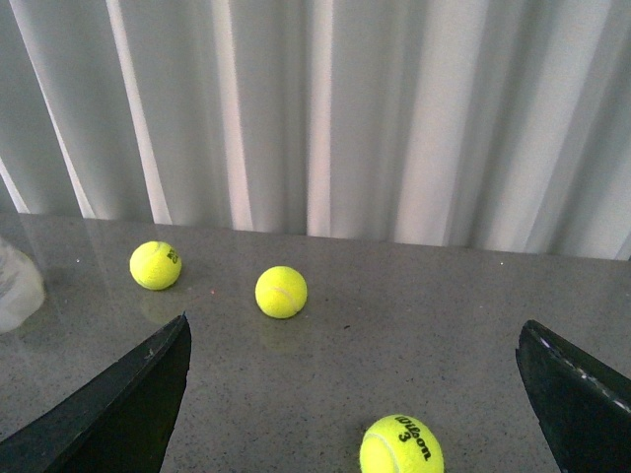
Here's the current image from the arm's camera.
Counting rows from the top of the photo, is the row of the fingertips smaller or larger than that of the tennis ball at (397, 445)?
smaller

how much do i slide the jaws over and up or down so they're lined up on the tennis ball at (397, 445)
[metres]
0.055 right; 0.218 down

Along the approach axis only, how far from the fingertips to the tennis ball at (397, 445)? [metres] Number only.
0.106

